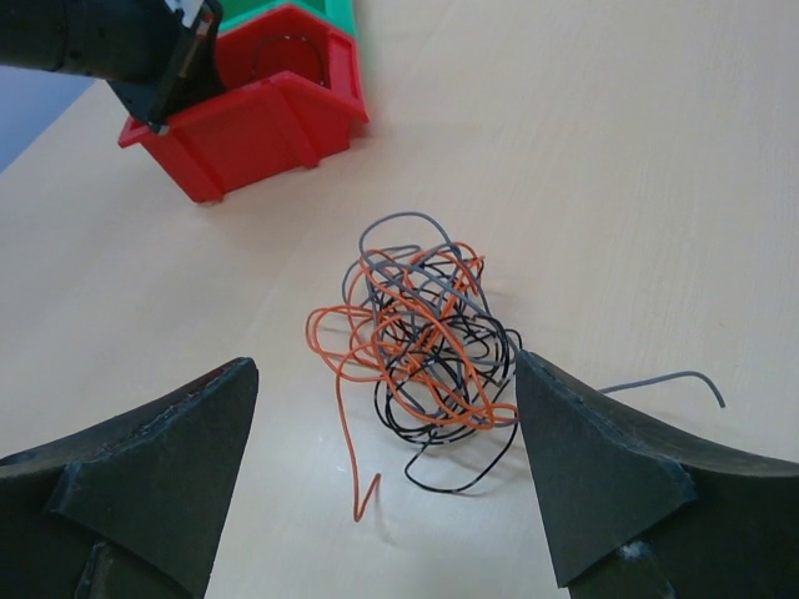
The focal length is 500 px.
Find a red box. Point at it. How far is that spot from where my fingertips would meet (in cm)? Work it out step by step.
Where the fingertips would meet: at (384, 367), depth: about 14.9 cm
Red box: at (292, 105), depth: about 35.8 cm
Ahead = object depth - fingertip depth = 35.8 - 14.9 = 20.9 cm
Right of the fingertips: about -7.4 cm
Down from the fingertips: about -16.3 cm
Straight-line distance = sqrt(ahead^2 + right^2 + down^2) = sqrt(20.9^2 + (-7.4)^2 + (-16.3)^2) = 27.5 cm
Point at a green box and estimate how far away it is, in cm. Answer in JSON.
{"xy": [342, 18], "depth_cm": 45.9}
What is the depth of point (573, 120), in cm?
33.8
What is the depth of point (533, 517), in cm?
21.0
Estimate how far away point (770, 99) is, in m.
0.29
